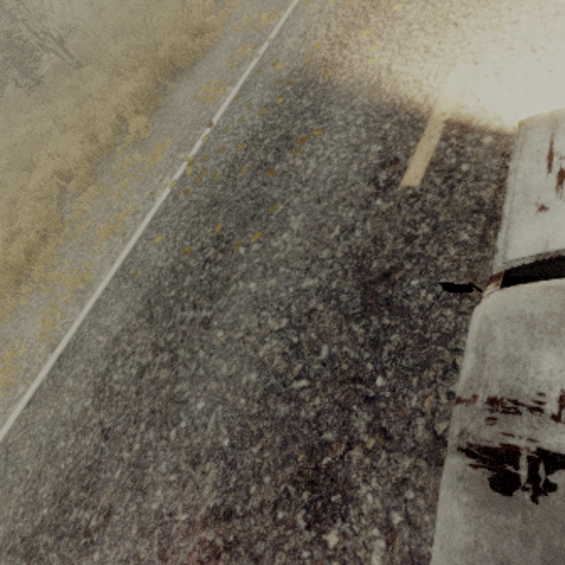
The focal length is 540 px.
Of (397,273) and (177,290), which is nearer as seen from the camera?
(397,273)

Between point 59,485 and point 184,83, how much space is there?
7360mm

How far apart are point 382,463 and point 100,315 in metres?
3.88

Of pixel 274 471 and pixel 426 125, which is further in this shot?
pixel 426 125

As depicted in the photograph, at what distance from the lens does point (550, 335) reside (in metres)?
2.17

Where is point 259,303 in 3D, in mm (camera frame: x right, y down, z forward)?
(-234, 167, 5024)

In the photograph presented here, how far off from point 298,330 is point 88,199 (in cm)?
558

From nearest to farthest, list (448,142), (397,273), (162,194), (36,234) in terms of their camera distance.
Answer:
(397,273)
(448,142)
(162,194)
(36,234)

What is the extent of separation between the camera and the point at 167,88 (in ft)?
32.8

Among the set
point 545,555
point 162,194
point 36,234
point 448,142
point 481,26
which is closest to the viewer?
point 545,555

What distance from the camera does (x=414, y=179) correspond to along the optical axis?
16.2 feet

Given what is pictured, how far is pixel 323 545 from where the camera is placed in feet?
11.9

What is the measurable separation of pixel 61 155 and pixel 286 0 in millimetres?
5432

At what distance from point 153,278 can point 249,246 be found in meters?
1.34

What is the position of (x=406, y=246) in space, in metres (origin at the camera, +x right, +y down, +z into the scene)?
(0.96, -0.32, 4.58)

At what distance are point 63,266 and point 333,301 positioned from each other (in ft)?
16.4

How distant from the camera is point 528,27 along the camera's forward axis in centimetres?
536

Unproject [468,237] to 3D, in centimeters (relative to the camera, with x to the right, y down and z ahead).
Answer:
(136, -37, 436)

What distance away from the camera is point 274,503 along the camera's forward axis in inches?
154

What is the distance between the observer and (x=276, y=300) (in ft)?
16.2

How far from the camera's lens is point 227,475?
4.19 metres

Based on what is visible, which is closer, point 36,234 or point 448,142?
point 448,142

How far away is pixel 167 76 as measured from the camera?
33.3 ft
